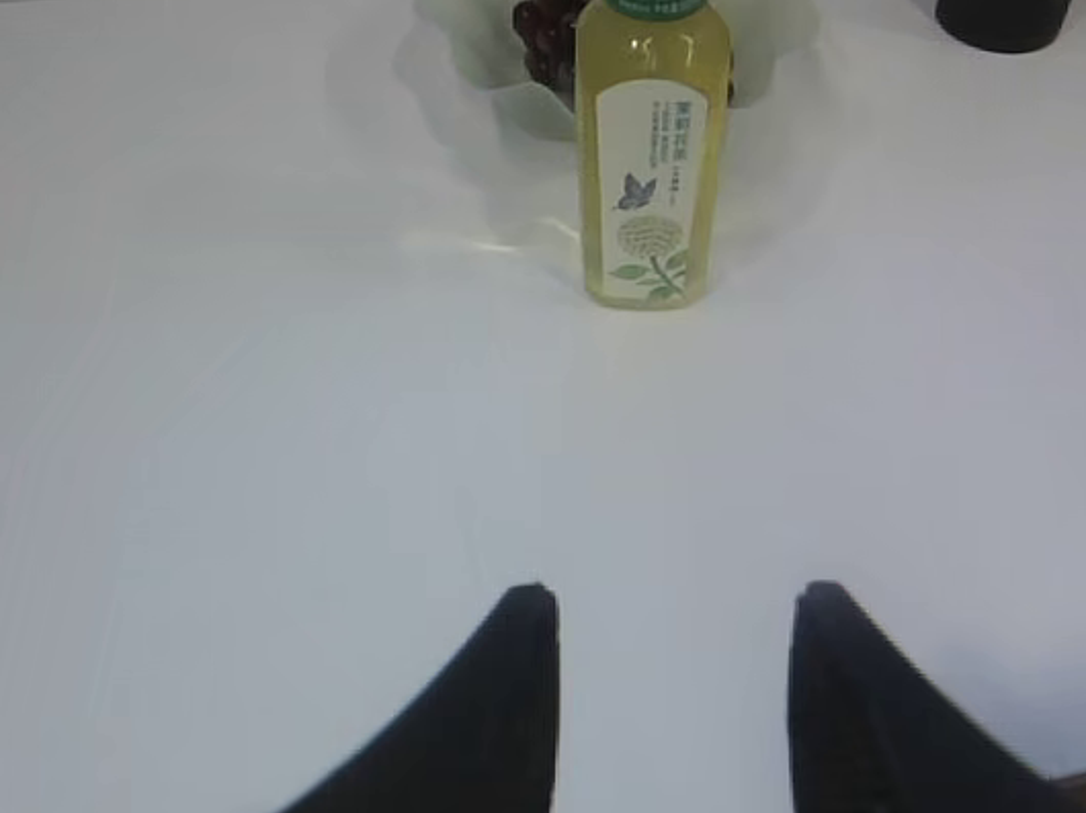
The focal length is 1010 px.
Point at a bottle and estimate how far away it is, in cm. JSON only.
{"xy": [652, 44], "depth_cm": 37.8}
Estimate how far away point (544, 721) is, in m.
0.107
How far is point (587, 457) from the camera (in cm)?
42.9
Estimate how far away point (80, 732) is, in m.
0.352
